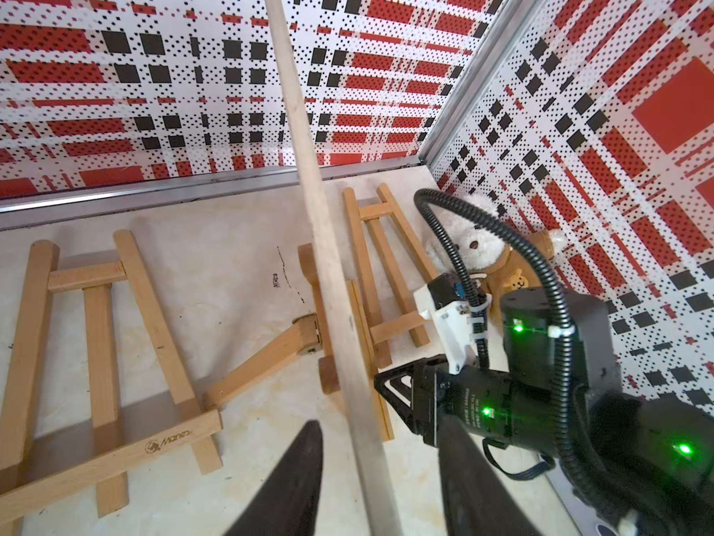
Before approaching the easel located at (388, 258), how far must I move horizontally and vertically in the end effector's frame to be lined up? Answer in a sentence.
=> The alignment correction needed for the easel located at (388, 258) in the gripper's frame is 0.015 m to the right and 0.128 m down.
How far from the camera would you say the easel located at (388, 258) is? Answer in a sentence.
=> The distance from the camera to the easel located at (388, 258) comes out to 0.498 m.
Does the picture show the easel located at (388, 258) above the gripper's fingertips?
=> Yes.
